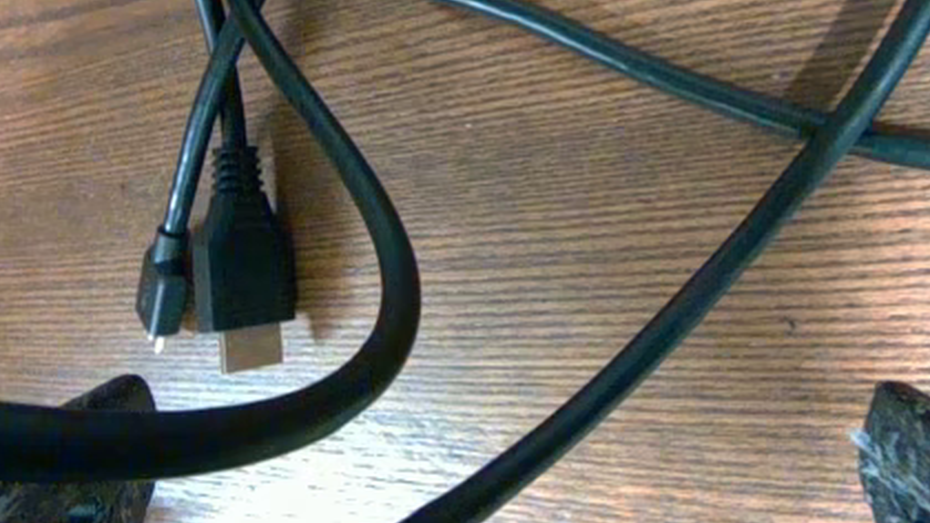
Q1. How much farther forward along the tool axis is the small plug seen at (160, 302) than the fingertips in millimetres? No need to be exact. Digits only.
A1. 76

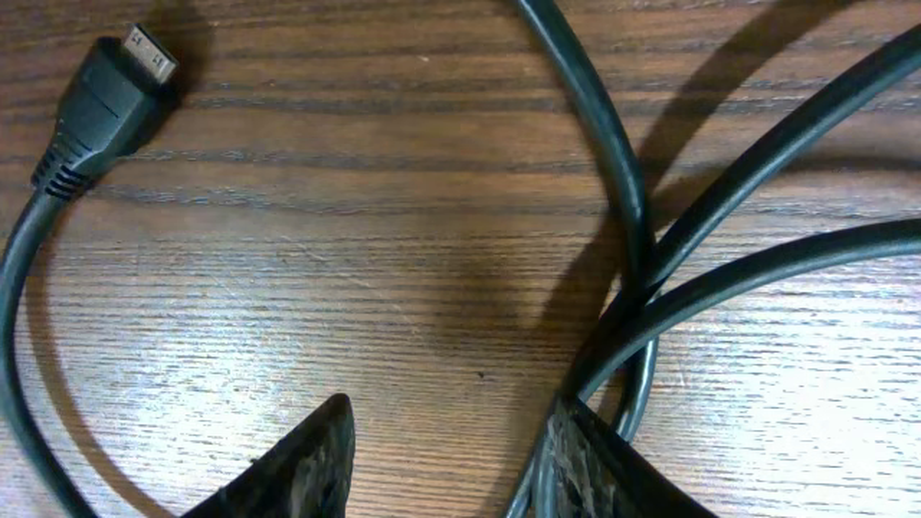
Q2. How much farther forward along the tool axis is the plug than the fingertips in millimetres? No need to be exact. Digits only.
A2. 27

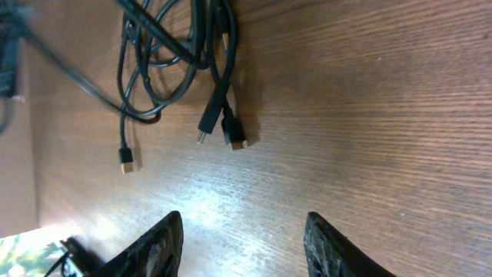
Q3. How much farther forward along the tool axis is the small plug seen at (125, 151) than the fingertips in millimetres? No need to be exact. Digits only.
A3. 214

